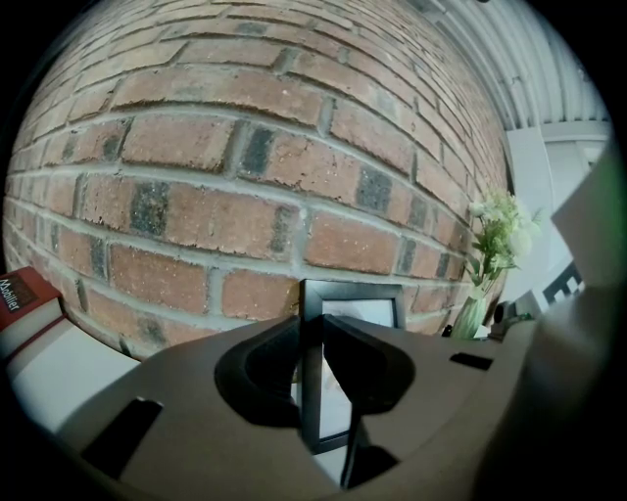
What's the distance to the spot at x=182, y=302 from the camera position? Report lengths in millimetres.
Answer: Roughly 96 mm
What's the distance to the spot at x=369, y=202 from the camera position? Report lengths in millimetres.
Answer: Roughly 133 mm
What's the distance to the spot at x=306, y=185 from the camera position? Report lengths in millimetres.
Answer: Roughly 112 mm
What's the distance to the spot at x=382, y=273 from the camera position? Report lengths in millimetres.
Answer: Roughly 151 mm
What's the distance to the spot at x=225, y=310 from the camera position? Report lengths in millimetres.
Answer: Roughly 108 mm
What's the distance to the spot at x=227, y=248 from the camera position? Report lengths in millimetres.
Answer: Roughly 102 mm
